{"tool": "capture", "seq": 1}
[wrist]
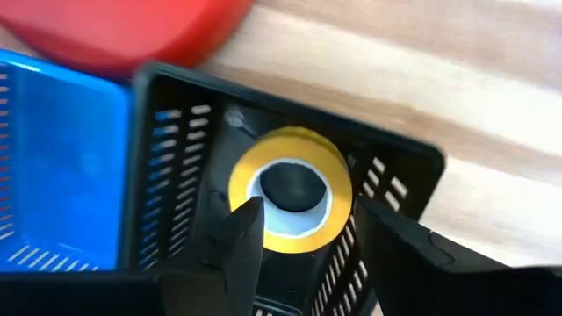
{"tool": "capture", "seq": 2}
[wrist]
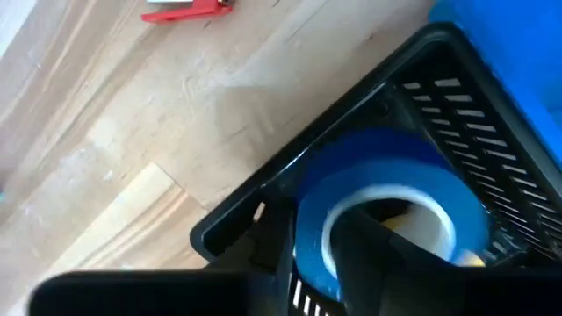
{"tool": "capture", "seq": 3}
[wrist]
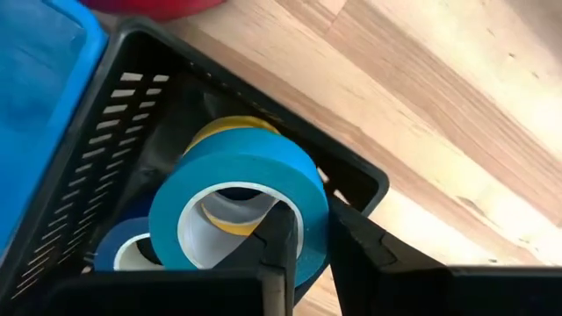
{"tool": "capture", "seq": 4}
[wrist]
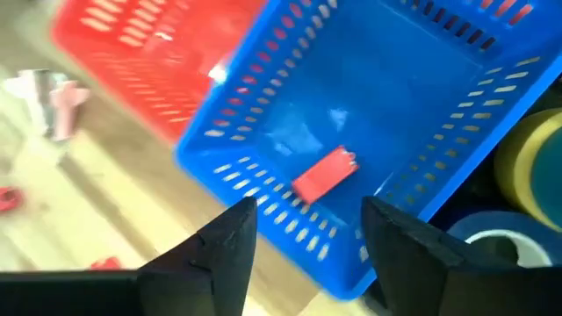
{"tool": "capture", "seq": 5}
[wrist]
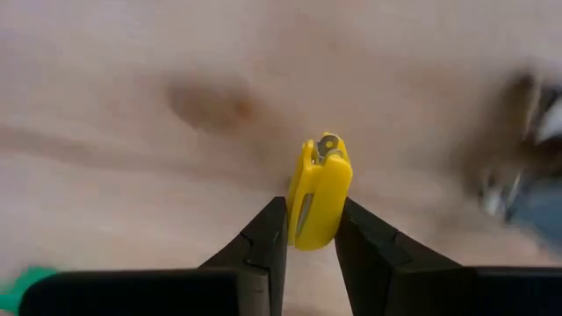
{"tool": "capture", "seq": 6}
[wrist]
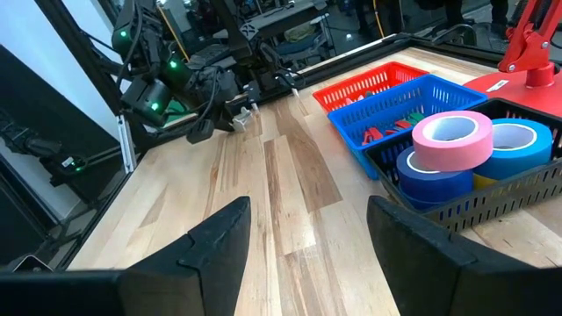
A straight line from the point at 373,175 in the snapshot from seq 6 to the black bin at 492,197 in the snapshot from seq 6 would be one hundred thirty-two millimetres long.
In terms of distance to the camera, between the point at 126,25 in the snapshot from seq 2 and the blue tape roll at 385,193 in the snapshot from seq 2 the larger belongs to the point at 126,25 in the snapshot from seq 2.
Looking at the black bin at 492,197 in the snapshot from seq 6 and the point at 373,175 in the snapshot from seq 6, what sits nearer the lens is the black bin at 492,197 in the snapshot from seq 6.
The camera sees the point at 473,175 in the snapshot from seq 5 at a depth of one hundred seven millimetres.
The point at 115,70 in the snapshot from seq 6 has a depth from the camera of six hundred fifty-eight millimetres.
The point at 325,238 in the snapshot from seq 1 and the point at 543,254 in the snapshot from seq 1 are one hundred twenty-eight millimetres apart.
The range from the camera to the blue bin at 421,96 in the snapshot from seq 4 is one hundred sixty-one millimetres.
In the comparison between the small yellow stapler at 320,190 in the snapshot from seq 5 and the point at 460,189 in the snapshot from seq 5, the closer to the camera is the small yellow stapler at 320,190 in the snapshot from seq 5.
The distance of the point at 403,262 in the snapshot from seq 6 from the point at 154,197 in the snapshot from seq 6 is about five hundred eight millimetres.
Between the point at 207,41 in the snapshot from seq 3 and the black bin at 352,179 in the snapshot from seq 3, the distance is ninety-two millimetres.
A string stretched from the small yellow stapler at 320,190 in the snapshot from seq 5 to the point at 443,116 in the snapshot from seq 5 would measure fifty-one millimetres.
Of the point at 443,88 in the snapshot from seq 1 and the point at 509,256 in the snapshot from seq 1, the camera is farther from the point at 509,256 in the snapshot from seq 1.
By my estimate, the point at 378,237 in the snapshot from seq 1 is eighty-four millimetres from the camera.
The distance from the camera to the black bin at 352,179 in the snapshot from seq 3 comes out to one hundred thirteen millimetres.
